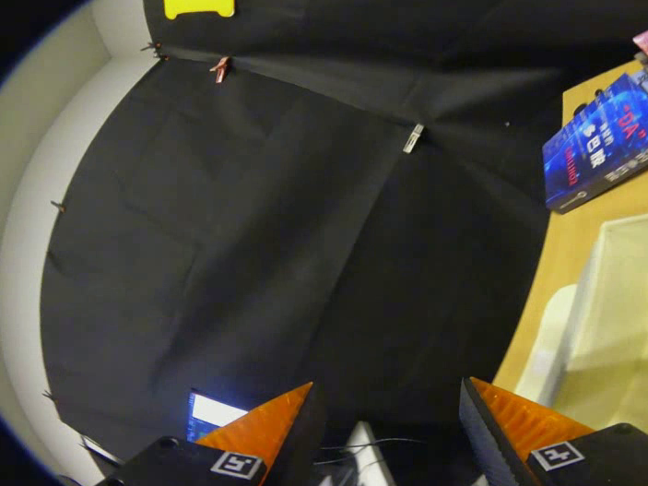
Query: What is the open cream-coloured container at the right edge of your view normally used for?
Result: It is normally used for holding or storing things.
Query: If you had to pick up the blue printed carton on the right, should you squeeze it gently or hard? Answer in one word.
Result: Gently
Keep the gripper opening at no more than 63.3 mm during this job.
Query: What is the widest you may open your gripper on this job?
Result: 63.3 mm
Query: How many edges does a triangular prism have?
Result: Nine edges
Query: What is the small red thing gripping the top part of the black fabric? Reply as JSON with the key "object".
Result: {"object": "clip"}
Query: Is the black cloth wall located at (236, 223) more than 2 metres from where the picture was taken? Return JSON.
Result: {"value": false}
